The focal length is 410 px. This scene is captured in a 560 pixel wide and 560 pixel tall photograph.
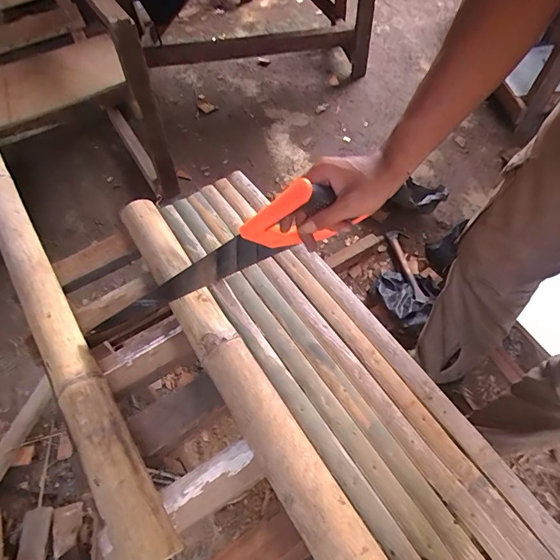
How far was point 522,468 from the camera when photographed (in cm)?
91.0

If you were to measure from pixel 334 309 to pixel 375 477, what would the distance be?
241 mm

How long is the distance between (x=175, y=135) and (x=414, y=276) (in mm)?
963

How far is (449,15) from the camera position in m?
1.975

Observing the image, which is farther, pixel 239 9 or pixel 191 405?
pixel 239 9

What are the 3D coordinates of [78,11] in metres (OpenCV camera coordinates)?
(-0.633, -0.842, 1.274)

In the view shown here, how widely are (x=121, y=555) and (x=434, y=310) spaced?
0.697 metres

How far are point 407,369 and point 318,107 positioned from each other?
1.320 meters

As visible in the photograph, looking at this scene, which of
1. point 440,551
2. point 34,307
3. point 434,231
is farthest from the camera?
point 434,231

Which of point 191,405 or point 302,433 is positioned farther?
point 191,405

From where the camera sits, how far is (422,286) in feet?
3.761

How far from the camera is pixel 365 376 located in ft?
1.887

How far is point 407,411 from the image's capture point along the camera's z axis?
1.798ft

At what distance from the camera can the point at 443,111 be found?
1.417 feet

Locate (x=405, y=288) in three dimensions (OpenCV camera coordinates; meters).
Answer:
(0.349, 0.022, 1.129)

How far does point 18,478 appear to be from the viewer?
0.932 m

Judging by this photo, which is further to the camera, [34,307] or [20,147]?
[20,147]

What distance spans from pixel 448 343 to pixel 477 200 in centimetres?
69.7

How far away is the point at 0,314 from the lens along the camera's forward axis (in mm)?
1150

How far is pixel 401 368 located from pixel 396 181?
27.3 centimetres

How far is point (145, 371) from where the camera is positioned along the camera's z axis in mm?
610

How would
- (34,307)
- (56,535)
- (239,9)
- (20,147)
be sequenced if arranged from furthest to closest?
1. (239,9)
2. (20,147)
3. (56,535)
4. (34,307)

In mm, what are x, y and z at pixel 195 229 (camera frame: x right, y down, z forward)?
(-154, -92, 736)
